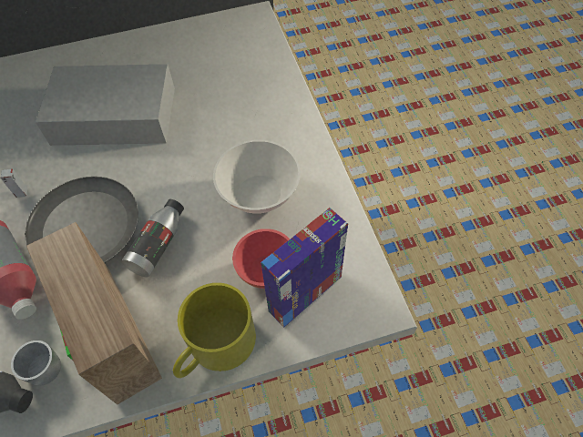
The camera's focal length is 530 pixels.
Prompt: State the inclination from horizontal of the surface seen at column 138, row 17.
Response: 90°

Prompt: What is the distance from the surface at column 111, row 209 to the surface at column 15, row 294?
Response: 20.5 cm

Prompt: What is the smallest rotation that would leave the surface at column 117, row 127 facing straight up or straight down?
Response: 90°

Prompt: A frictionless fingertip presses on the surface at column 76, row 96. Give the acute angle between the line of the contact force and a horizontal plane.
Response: 90°

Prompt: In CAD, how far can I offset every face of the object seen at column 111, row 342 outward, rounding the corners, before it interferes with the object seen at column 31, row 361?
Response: 4.3 cm

